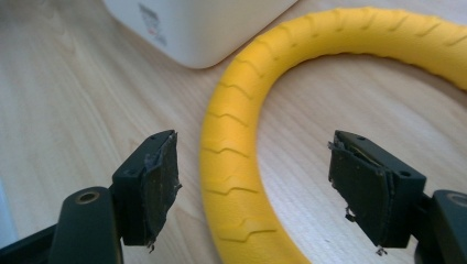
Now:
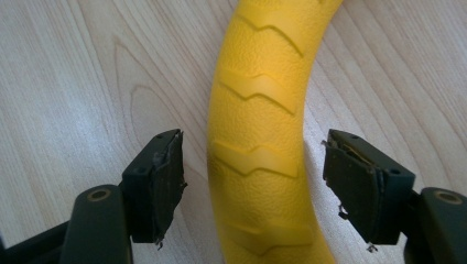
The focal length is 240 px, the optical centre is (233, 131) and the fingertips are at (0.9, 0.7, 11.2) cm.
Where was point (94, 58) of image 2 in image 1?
[116, 155]
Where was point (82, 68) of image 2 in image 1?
[108, 162]
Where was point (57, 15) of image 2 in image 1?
[92, 132]
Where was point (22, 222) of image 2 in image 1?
out of view
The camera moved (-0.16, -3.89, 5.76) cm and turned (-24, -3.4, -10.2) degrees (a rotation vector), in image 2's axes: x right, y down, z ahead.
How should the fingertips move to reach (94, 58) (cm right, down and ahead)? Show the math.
In image 1: (116, 155)
Lens distortion: small
Corrected for the turn = (116, 155) rotated by (24, 3.4, 10.2) degrees = (133, 32)
Parallax in x = 133 - 94 = 39 px
Pixels from centre = 133 - 233 = -100 px
Depth = (focal length * move right - pixels from centre * move ahead) / parallax = (240 * (-0.16) - (-100) * 5.76) / 39 = (-38.4 - (-576)) / 39 = 537.6 / 39 = 13.8 cm
Right of the camera = (x - centre x) * depth / focal length = (94 - 233) * 13.8 / 240 = -8.0 cm
Down from the camera = (y - centre y) * depth / focal length = (58 - 131) * 13.8 / 240 = -4.2 cm
Offset = (right, down, depth) - fingertips = (-8.0, -4.2, 13.8) - (0.9, 0.7, 11.2) = (-8.9, -4.9, 2.6) cm
Is that point where the fingertips would close? no
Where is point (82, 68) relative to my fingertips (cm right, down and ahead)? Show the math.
In image 1: (108, 162)
Lens distortion: small
Corrected for the turn = (108, 162) rotated by (24, 3.4, 10.2) degrees = (125, 38)
Parallax in x = 125 - 82 = 43 px
Pixels from centre = 125 - 233 = -108 px
Depth = (focal length * move right - pixels from centre * move ahead) / parallax = (240 * (-0.16) - (-108) * 5.76) / 43 = (-38.4 - (-622.08)) / 43 = 583.68 / 43 = 13.6 cm
Right of the camera = (x - centre x) * depth / focal length = (82 - 233) * 13.6 / 240 = -8.6 cm
Down from the camera = (y - centre y) * depth / focal length = (68 - 131) * 13.6 / 240 = -3.6 cm
Offset = (right, down, depth) - fingertips = (-8.6, -3.6, 13.6) - (0.9, 0.7, 11.2) = (-9.5, -4.3, 2.4) cm
Is that point where the fingertips would close? no
